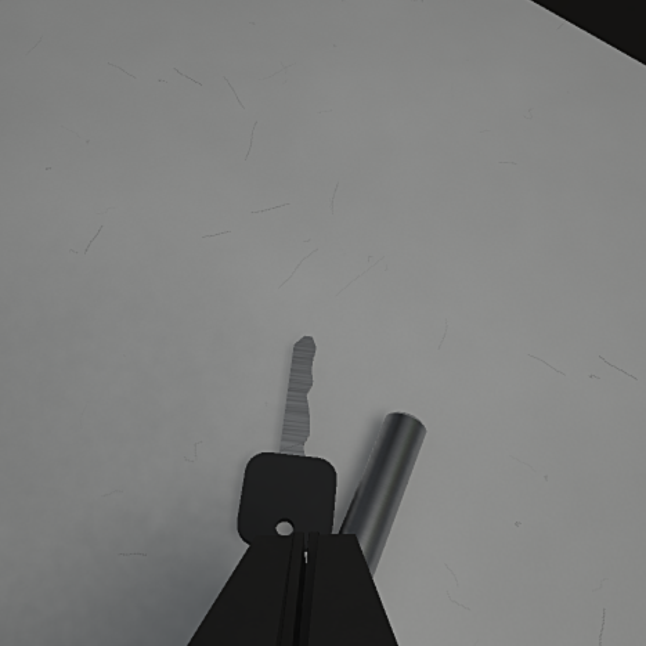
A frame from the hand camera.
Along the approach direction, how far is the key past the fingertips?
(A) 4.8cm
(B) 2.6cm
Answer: A
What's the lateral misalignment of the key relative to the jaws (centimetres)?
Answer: 0.8cm left
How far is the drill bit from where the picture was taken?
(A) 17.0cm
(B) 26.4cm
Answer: A
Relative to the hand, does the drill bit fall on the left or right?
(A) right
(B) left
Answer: A
